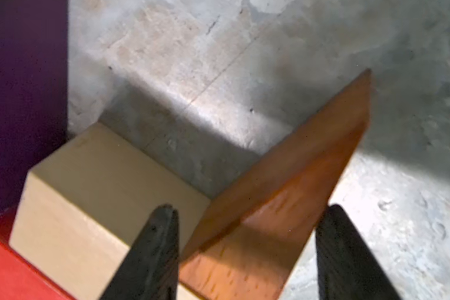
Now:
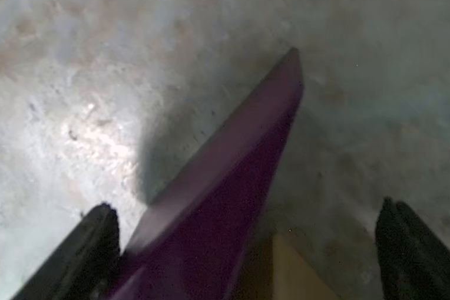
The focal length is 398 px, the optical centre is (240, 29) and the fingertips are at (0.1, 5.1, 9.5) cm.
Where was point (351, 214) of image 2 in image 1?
[143, 94]
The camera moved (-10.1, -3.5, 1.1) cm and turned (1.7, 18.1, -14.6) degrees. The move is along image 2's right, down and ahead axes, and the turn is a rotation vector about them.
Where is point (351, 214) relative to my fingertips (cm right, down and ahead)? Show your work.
Match in image 1: (143, 94)
Lens distortion: small
Without the rotation = (143, 94) rotated by (-1.7, -18.1, 14.6) degrees = (-24, 68)
Shift in x = -24 − 351 = -375 px
Pixels from centre = -24 − 240 = -264 px
Depth = (focal length × move right − pixels from centre × move ahead) / shift = (398 × (-10.1) − (-264) × 1.1) / (-375) = (-4019.8 − (-290.4)) / (-375) = -3729.4 / (-375) = 9.9 cm
Right of the camera ≈ 2.8 cm
Down from the camera ≈ 4.3 cm
Offset = (right, down, depth) − fingertips = (2.8, 4.3, 9.9) − (0.1, 5.1, 9.5) = (2.7, -0.8, 0.4) cm
Between the fingers? maybe
